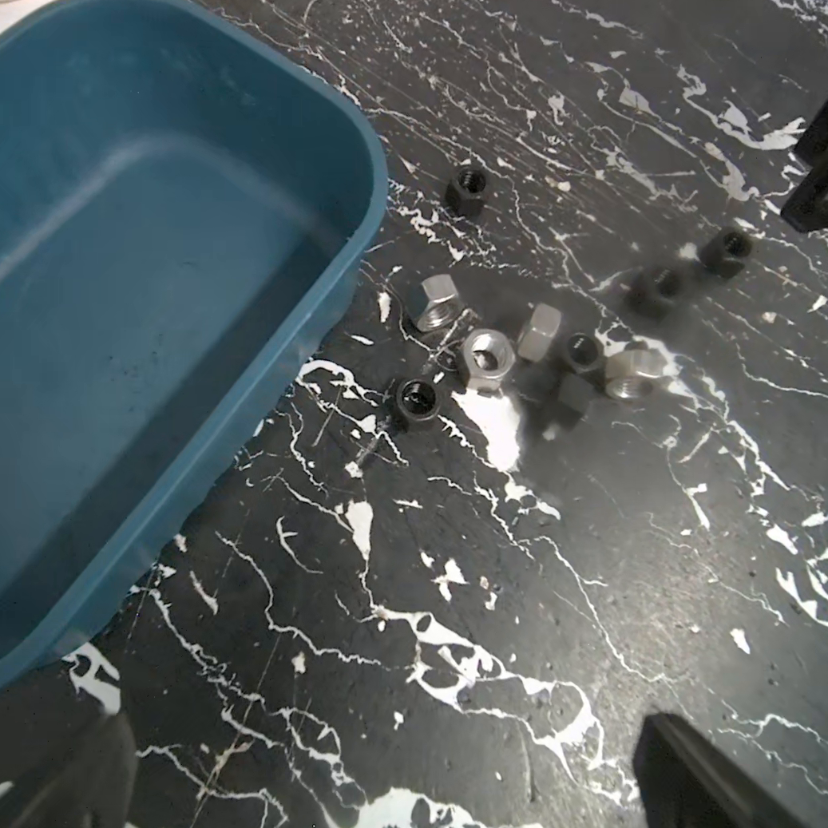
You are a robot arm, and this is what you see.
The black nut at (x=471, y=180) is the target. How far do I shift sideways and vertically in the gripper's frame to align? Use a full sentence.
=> The in-plane displacement from the gripper axis to the black nut at (x=471, y=180) amounts to 4.3 centimetres to the right and 7.3 centimetres up.
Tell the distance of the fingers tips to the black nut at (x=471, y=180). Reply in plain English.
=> Straight-line range from the fingertips to the black nut at (x=471, y=180): 25.8 centimetres.
